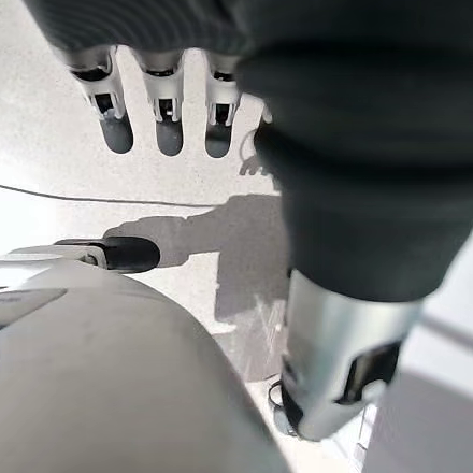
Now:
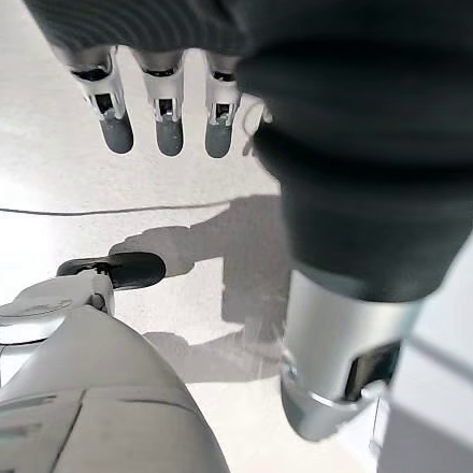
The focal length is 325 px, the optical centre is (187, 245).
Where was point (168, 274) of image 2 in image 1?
[162, 263]
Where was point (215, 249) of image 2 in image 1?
[211, 243]
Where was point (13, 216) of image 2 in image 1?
[9, 190]
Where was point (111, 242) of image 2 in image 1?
[106, 226]
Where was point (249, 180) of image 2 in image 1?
[248, 179]
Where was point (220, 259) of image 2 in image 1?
[216, 254]
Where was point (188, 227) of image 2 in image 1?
[185, 218]
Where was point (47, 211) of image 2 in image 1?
[44, 188]
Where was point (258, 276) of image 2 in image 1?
[252, 273]
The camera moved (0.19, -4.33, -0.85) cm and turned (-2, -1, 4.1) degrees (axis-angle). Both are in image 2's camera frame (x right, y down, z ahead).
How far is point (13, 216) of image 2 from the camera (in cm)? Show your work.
Same point in image 1: (9, 190)
Lens distortion: small
Corrected for the turn = (9, 190) rotated by (2, 1, -4.1) degrees = (11, 192)
Disparity in y = 192 - 216 = -24 px
Pixels from centre = 192 - 245 = -53 px
Depth = (focal length * move down - pixels from centre * move ahead) / disparity = (325 * (-4.33) - (-53) * (-0.85)) / (-24) = (-1407.25 - 45.05) / (-24) = -1452.3 / (-24) = 60.5 cm
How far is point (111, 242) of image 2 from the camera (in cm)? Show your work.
Same point in image 1: (106, 226)
Lens distortion: small
Corrected for the turn = (106, 226) rotated by (2, 1, -4.1) degrees = (110, 220)
Disparity in y = 220 - 242 = -22 px
Pixels from centre = 220 - 245 = -25 px
Depth = (focal length * move down - pixels from centre * move ahead) / disparity = (325 * (-4.33) - (-25) * (-0.85)) / (-22) = (-1407.25 - 21.25) / (-22) = -1428.5 / (-22) = 64.9 cm
